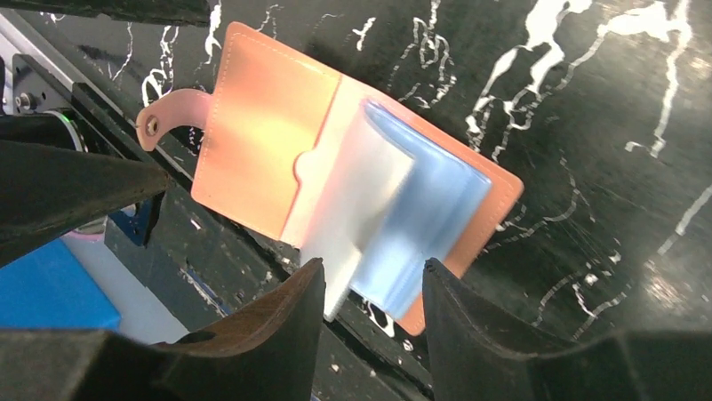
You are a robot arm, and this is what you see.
The approach-axis offset between the TCP and the card holder at (292,119) is 0.08 m.
From the hand's current position, the card holder at (292,119) is to the left.
